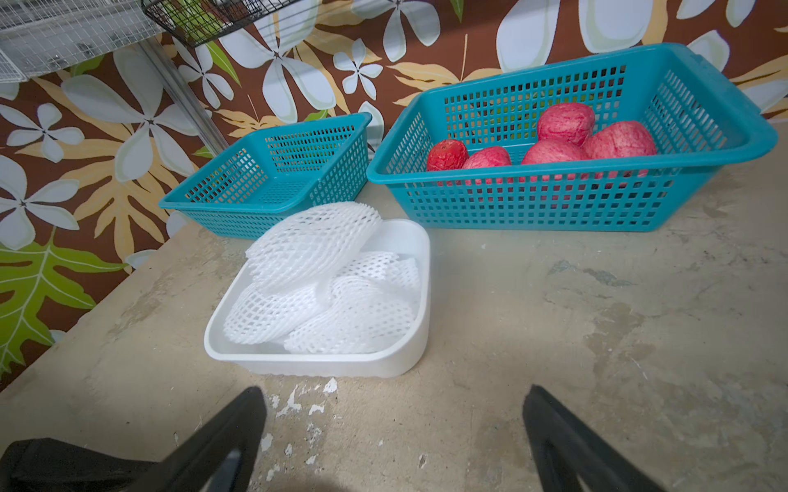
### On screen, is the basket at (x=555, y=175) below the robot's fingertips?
No.

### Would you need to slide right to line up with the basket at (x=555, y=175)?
yes

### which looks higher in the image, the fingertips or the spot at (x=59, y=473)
The fingertips.

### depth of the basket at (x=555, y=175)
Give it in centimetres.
Roughly 26.7 centimetres.

